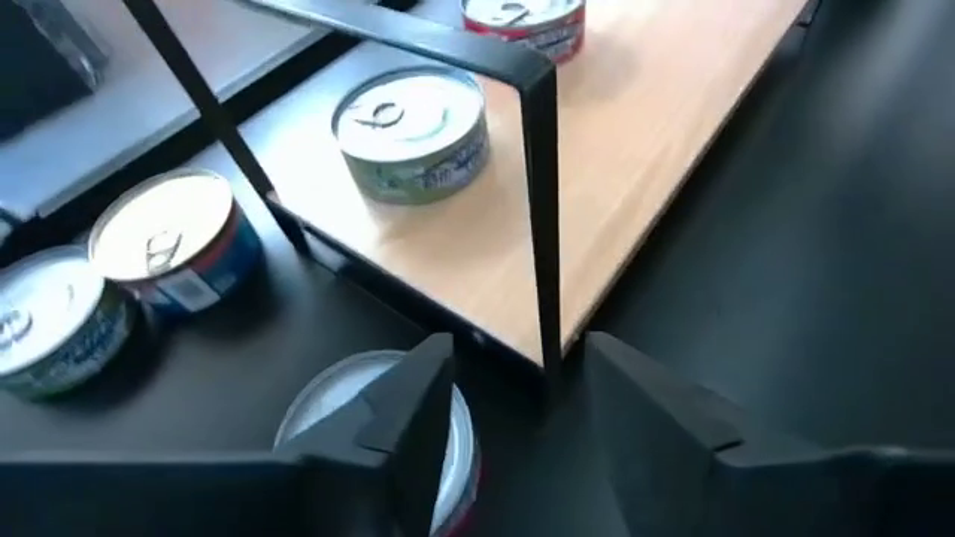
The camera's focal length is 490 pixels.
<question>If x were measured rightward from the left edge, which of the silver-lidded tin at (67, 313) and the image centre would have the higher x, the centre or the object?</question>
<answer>the centre</answer>
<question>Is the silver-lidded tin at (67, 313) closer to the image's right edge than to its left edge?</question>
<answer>no</answer>
